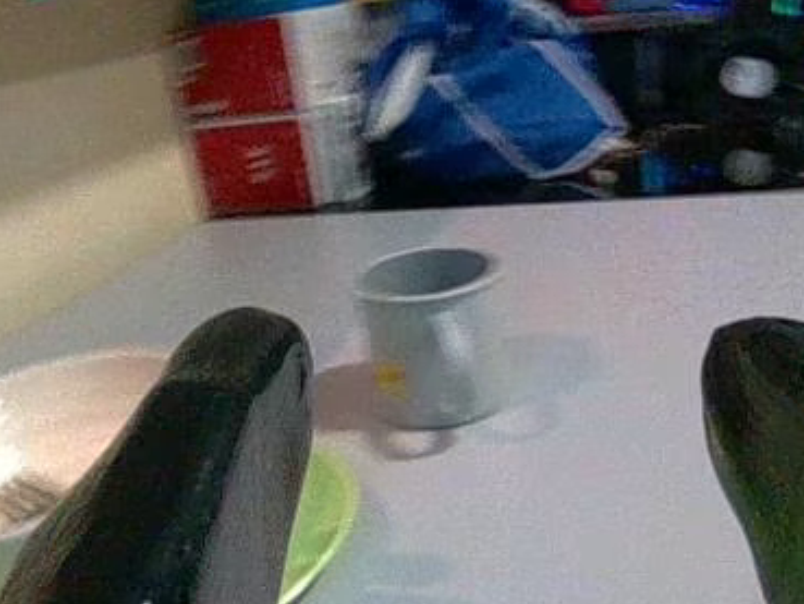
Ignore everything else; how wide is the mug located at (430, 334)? 6.5 centimeters.
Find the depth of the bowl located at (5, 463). 40.4 centimeters.
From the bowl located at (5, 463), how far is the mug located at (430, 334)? 20.6 centimeters.
